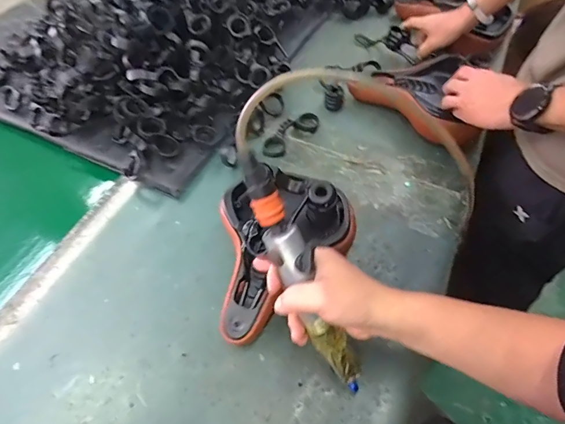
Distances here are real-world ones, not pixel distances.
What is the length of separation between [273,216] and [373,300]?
0.127 m

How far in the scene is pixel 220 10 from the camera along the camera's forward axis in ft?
2.353

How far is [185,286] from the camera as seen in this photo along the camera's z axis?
1.754 feet

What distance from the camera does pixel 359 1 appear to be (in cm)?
88.7

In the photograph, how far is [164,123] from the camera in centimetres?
63.4

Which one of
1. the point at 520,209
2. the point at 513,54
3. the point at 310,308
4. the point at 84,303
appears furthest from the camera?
the point at 513,54

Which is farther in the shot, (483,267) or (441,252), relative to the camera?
(483,267)

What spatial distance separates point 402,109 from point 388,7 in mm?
396

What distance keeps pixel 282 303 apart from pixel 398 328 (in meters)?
0.115

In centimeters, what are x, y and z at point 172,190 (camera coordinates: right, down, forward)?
(-17.9, -3.5, 61.7)

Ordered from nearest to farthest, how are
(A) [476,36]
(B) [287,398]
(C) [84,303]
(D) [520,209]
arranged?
1. (B) [287,398]
2. (C) [84,303]
3. (D) [520,209]
4. (A) [476,36]

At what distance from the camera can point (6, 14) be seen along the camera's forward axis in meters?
0.878

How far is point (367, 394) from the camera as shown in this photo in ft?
1.496

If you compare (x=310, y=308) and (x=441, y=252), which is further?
(x=441, y=252)

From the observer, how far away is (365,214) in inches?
23.49

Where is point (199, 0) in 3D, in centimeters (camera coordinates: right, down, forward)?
(-15.4, -39.2, 70.5)

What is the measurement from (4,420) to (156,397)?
17.4 cm

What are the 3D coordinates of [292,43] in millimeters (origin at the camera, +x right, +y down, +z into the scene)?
(23, -386, 872)

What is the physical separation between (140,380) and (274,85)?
38.4cm

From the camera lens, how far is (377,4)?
90.7 centimetres

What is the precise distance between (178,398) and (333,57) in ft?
2.441

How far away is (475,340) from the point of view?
358 mm

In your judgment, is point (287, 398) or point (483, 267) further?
point (483, 267)
